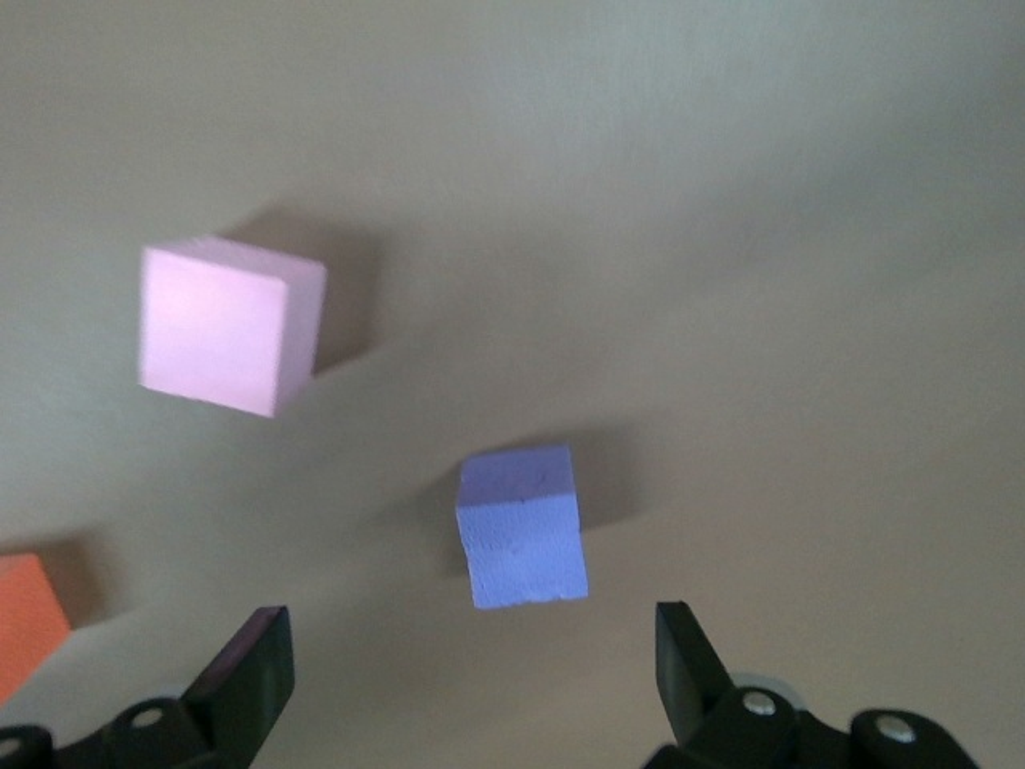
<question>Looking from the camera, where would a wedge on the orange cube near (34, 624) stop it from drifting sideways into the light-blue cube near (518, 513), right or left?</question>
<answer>right</answer>
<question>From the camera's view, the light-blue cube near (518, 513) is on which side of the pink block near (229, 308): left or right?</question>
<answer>right</answer>
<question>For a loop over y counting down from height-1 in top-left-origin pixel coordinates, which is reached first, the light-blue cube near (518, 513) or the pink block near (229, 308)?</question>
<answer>the light-blue cube</answer>
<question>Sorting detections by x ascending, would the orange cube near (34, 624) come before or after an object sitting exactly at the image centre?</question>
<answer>before</answer>
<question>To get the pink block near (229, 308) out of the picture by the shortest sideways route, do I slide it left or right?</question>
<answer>left</answer>
